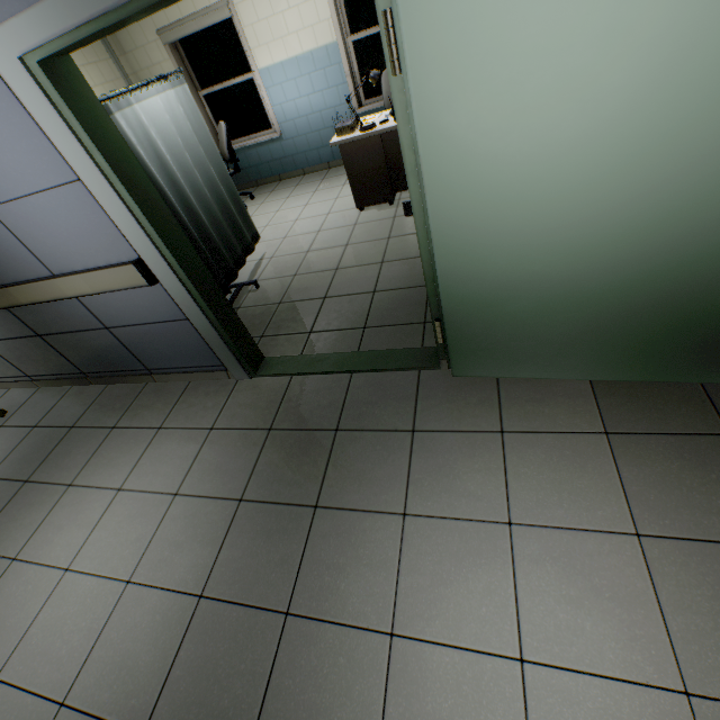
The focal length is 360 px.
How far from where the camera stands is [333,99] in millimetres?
5707

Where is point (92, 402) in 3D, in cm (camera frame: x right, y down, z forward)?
(-248, 39, 334)

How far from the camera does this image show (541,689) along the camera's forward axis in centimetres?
129

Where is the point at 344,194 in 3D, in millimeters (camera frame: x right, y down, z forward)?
(-226, -2467, 5352)

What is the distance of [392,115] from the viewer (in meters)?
4.21

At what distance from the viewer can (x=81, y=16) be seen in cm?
138

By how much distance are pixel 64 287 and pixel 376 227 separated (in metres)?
3.05

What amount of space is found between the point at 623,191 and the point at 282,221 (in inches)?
184

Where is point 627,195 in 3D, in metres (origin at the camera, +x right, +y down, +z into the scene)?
(1.00, -0.62, 1.35)

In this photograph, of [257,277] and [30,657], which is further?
[257,277]

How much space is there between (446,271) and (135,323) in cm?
234

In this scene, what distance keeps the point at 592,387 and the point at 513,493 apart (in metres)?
0.81

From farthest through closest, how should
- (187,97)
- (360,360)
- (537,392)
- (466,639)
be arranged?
(187,97)
(360,360)
(537,392)
(466,639)

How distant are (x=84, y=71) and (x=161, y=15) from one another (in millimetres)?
1406

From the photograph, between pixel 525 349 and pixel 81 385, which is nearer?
pixel 525 349

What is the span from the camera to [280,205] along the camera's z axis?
580 cm

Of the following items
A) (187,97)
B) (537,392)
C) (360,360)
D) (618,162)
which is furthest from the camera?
(187,97)

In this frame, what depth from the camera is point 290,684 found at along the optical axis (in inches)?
58.6

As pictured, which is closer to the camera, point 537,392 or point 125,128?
point 537,392

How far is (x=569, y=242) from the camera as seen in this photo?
5.02ft

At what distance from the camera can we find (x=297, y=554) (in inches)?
72.9

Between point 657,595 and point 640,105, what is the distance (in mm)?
1747

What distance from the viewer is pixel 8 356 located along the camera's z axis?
11.4 ft
